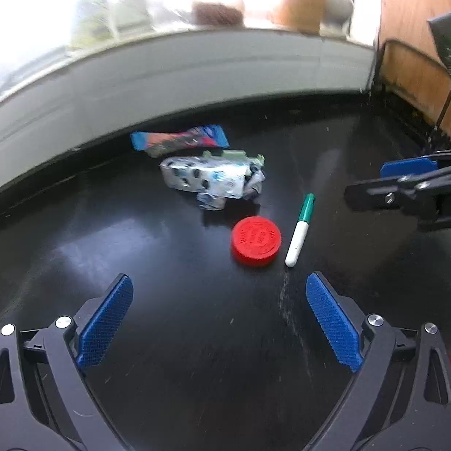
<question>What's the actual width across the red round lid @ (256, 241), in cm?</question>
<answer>5.0 centimeters</answer>
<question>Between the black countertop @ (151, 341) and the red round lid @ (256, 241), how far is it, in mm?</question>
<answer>140 millimeters</answer>
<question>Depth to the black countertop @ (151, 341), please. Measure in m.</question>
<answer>0.174 meters</answer>
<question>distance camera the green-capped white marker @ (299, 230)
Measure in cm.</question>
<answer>22.8 centimeters</answer>
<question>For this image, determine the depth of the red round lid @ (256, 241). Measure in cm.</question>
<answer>21.8 centimeters</answer>
